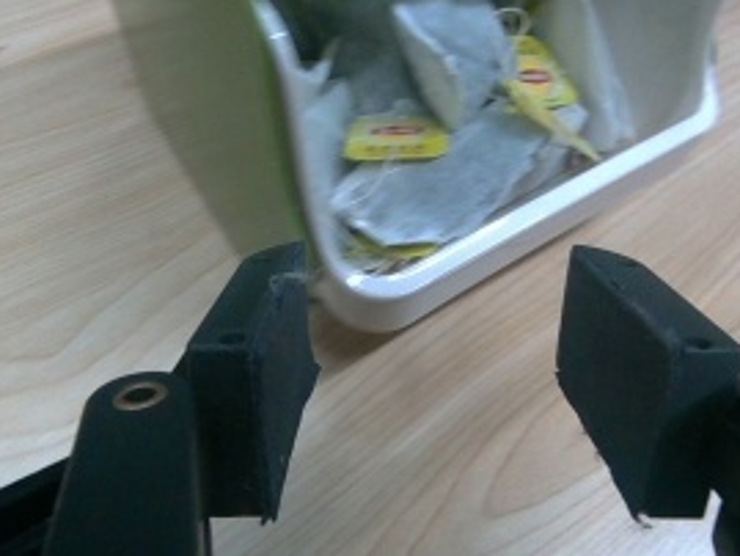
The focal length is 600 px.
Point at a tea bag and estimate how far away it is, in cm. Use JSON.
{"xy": [452, 42], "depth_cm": 16.2}
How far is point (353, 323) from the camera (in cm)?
14.9
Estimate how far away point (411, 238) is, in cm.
15.2
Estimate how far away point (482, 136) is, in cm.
16.6
